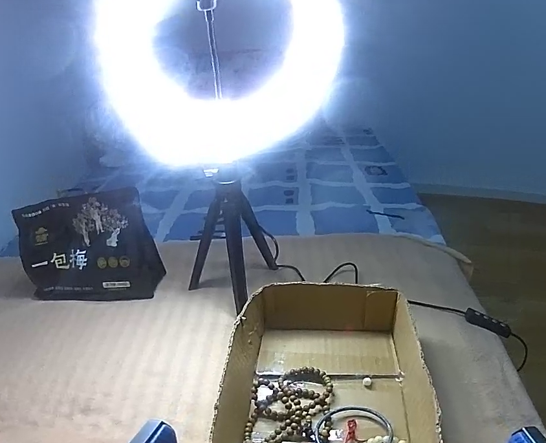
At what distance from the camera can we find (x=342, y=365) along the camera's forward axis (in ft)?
1.320

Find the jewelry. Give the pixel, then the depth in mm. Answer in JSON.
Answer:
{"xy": [319, 438], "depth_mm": 307}

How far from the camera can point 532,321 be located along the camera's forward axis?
0.929m

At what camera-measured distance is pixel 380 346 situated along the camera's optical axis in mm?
423

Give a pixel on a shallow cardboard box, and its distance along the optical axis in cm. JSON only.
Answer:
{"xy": [425, 377], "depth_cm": 30.8}

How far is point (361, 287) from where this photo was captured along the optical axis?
0.438m

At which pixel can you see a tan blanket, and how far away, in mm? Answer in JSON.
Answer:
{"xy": [31, 377], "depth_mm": 420}

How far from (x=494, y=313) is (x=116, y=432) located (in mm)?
1016

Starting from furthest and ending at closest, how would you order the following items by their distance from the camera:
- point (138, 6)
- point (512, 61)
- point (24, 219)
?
point (512, 61)
point (24, 219)
point (138, 6)

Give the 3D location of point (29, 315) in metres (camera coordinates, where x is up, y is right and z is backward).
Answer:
(-0.123, -0.396, -0.539)

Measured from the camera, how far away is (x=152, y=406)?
37.4 cm

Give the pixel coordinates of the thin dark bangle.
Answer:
(354, 425)

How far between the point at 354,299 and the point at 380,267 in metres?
0.171

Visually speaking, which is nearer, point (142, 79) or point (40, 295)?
point (142, 79)

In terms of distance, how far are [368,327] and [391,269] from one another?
0.548 ft

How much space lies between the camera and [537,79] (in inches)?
58.92

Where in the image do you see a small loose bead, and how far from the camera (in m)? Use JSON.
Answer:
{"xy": [367, 380], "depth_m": 0.374}

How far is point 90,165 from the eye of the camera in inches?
50.35

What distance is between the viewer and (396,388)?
0.367 m

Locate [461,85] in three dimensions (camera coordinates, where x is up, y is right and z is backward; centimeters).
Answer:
(65.6, 80.4, -158.2)

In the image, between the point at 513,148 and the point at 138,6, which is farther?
the point at 513,148

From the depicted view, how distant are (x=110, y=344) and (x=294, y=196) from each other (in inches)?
21.73
